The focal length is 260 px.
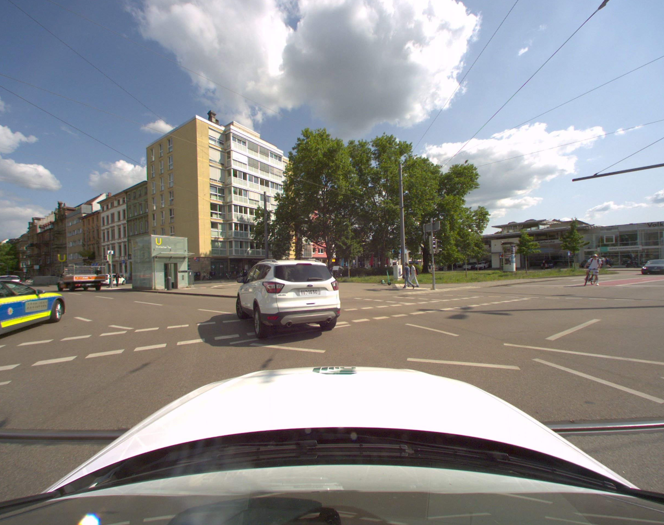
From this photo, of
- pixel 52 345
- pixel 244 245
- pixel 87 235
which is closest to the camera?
pixel 52 345

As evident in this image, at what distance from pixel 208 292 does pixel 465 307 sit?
14.5 metres

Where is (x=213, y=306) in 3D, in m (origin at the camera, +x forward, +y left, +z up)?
(10.83, 4.88, -1.78)

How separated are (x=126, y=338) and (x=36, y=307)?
3.45 metres

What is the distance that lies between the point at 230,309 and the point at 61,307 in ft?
16.2

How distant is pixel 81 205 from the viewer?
6581 cm

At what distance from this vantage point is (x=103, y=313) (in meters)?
9.54

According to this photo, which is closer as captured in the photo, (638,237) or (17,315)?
(17,315)

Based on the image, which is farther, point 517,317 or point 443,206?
point 443,206

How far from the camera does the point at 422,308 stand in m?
9.03

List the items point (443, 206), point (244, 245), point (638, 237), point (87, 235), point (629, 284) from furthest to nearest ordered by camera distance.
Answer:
point (87, 235) > point (638, 237) > point (244, 245) > point (443, 206) > point (629, 284)

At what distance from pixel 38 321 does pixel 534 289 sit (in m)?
20.6

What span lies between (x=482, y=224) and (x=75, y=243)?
92.4 m

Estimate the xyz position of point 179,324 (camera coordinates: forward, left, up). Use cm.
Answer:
(740, 429, -171)

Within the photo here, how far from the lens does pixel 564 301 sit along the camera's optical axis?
9.68 meters

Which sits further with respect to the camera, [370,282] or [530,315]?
[370,282]

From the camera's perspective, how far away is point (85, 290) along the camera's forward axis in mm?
21999

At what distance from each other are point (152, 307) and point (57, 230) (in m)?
98.9

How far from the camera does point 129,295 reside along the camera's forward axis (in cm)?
1667

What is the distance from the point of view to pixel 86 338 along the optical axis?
6.02 meters

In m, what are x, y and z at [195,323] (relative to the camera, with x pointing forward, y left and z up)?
(7.26, 3.78, -1.67)

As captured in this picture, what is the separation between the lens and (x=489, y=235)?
57.7 metres

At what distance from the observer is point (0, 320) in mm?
5871
